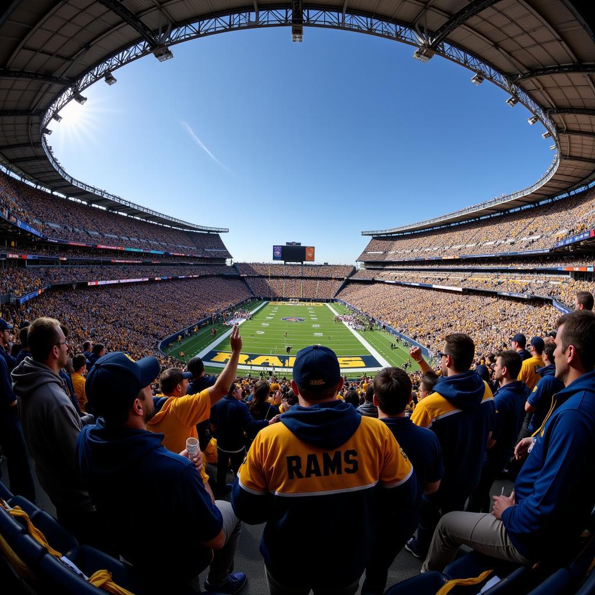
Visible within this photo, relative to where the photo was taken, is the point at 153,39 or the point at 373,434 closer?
the point at 373,434

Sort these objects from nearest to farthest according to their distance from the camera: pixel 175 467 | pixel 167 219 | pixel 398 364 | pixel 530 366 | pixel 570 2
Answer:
pixel 175 467 → pixel 570 2 → pixel 530 366 → pixel 398 364 → pixel 167 219

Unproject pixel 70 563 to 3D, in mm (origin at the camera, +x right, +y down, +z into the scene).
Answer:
(-1175, 1376, 1449)

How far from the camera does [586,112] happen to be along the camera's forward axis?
15.7 metres

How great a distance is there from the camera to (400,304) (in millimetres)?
43500

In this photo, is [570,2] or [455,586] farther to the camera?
[570,2]

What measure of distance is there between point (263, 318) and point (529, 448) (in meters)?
41.7

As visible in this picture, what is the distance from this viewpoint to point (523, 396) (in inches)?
147

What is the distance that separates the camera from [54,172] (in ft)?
96.6

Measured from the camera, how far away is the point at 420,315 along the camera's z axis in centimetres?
3584

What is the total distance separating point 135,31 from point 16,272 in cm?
1981

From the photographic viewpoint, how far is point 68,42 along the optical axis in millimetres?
12344

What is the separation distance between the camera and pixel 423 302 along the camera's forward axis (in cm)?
4059

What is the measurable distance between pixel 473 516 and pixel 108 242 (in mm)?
49437

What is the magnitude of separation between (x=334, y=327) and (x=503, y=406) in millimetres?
34999

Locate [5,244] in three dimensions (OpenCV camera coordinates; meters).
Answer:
(-26.06, -4.75, 24.98)

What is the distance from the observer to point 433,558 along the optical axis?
8.70ft

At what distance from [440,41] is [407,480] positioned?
54.5ft

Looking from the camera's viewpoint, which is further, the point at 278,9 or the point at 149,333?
the point at 149,333

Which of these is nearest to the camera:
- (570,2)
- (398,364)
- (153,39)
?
(570,2)

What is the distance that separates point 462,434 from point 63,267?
38446 millimetres

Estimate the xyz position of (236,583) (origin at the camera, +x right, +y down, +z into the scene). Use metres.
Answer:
(-0.59, 2.77, 2.71)

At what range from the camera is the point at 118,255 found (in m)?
43.2
